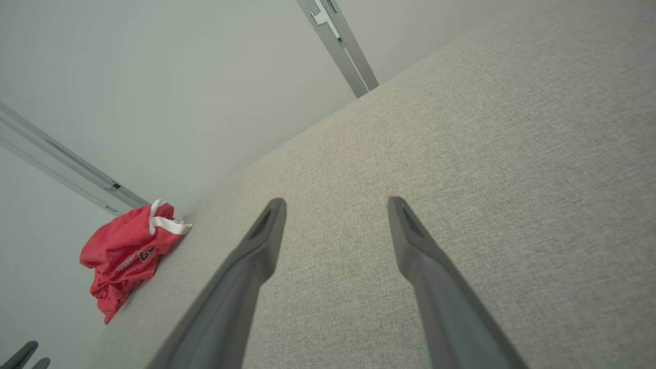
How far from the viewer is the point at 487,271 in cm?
16.4

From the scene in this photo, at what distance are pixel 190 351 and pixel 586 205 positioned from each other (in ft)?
0.715

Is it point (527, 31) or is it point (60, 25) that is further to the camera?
point (60, 25)

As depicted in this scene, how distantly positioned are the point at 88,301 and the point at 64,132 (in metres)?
0.598

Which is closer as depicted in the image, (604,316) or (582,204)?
(604,316)

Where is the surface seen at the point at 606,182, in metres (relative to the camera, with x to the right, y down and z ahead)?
(0.178, -0.001, 0.154)

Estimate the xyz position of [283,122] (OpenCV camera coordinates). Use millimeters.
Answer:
(-142, -200, 824)

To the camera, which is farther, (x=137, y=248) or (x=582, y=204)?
(x=137, y=248)

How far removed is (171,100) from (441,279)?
932 mm

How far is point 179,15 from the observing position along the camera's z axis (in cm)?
63.4

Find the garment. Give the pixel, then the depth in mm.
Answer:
(129, 253), 444 mm

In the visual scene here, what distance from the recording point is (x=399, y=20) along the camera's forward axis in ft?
2.076

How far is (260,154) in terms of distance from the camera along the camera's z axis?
902mm

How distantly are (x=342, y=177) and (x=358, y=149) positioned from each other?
0.152 ft

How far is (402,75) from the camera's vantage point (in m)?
0.422

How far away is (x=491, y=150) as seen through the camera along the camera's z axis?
21.4 cm

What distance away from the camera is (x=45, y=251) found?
71.4cm

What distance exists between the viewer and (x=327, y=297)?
219 mm
